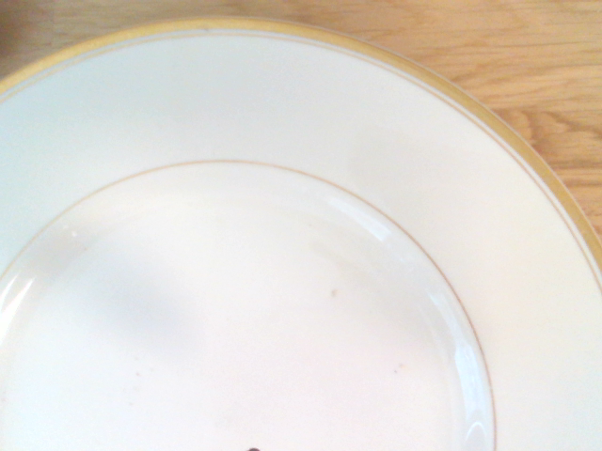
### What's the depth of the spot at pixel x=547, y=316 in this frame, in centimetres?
17.4 cm.

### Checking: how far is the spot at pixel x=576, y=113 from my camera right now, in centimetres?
19.8 cm.

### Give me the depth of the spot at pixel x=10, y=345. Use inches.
7.3 in.

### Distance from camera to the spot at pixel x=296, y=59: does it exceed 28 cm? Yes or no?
No.

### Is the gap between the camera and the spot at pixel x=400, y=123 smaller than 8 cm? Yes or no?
No.

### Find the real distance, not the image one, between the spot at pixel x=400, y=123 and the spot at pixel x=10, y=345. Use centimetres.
14.2 cm.

